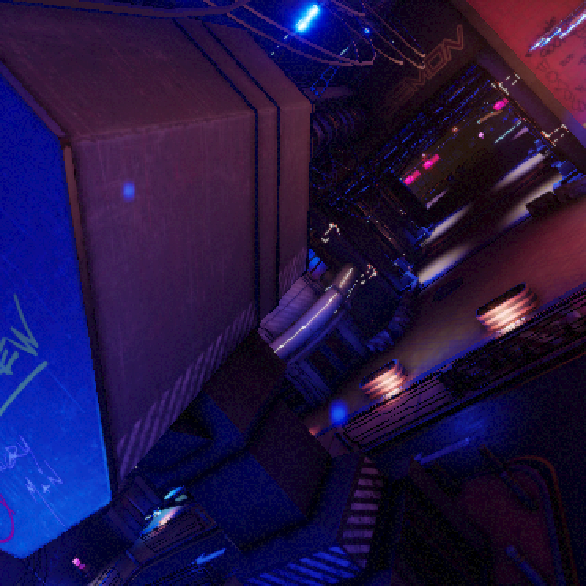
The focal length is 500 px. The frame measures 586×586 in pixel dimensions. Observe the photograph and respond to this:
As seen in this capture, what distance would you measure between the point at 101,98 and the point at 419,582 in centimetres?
1028

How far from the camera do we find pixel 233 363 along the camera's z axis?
34.7ft

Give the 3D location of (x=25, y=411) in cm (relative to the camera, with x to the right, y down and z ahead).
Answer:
(-385, 171, 677)

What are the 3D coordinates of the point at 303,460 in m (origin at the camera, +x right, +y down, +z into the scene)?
(0.14, 3.61, 11.05)

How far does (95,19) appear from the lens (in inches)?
293

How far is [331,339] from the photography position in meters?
31.0

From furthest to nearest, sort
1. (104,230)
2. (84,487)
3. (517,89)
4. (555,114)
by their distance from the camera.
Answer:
1. (517,89)
2. (555,114)
3. (84,487)
4. (104,230)

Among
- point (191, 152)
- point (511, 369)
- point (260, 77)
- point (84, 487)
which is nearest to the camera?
point (84, 487)

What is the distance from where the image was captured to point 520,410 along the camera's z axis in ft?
55.1

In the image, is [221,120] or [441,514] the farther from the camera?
[441,514]

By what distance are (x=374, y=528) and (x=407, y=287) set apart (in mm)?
27626

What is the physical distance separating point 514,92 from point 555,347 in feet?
57.1

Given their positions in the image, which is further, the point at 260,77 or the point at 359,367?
the point at 359,367

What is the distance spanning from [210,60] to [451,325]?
19821 mm

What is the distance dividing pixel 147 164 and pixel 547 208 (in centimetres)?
2899

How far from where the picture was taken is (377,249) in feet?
134

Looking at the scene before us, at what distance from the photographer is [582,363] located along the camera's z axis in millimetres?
16739

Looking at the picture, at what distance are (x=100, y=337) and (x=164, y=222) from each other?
2.07 meters

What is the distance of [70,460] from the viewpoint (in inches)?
269

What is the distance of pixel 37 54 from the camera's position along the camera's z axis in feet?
18.8

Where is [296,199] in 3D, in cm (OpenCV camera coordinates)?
(1, -256, 1384)

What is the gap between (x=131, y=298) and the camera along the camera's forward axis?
676cm

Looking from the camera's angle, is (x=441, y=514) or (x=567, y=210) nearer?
(x=441, y=514)
